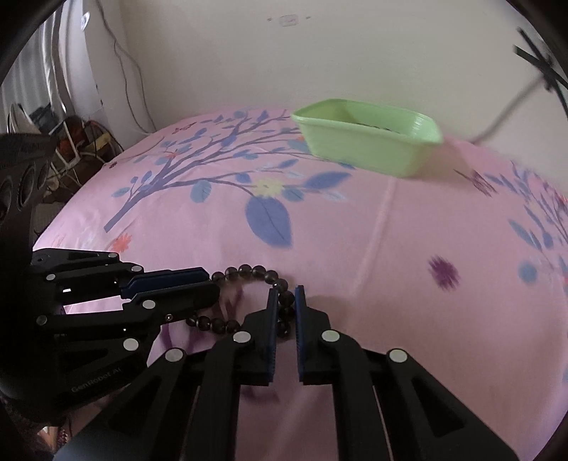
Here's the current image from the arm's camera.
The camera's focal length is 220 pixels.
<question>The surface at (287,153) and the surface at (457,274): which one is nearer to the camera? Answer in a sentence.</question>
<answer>Comparing the surface at (287,153) and the surface at (457,274), the smaller distance from the camera belongs to the surface at (457,274).</answer>
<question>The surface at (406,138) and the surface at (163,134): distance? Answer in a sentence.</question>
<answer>Between the surface at (406,138) and the surface at (163,134), the distance is 54.5cm.</answer>
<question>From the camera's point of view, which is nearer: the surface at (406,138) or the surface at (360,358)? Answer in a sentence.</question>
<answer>Between the surface at (406,138) and the surface at (360,358), the lens is nearest to the surface at (360,358).</answer>
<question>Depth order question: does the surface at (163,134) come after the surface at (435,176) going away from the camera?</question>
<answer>Yes.</answer>
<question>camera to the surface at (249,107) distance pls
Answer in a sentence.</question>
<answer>The scene depth at the surface at (249,107) is 43.0cm.</answer>
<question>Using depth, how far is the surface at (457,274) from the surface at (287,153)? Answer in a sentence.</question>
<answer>From the surface at (457,274) to the surface at (287,153) it is 23.1cm.</answer>
